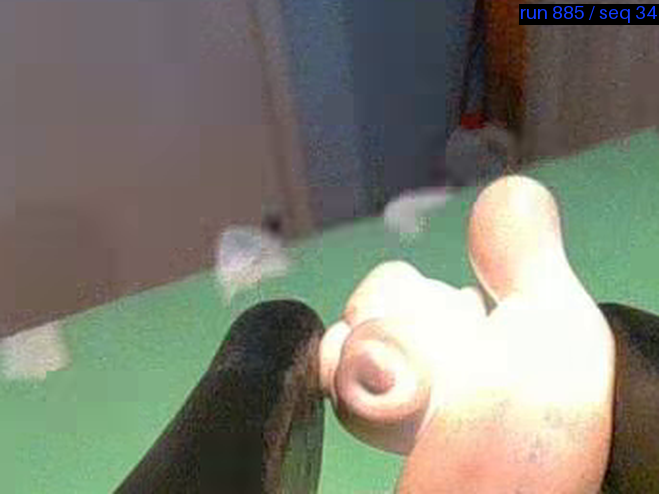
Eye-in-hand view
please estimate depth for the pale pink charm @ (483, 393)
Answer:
~0.078 m
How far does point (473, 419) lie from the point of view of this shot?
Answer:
~0.078 m
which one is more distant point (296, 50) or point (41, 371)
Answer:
Point (296, 50)
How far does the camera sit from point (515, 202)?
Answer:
~0.083 m
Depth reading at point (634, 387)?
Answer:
~0.076 m
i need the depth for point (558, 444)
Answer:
~0.076 m
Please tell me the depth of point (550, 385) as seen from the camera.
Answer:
~0.077 m
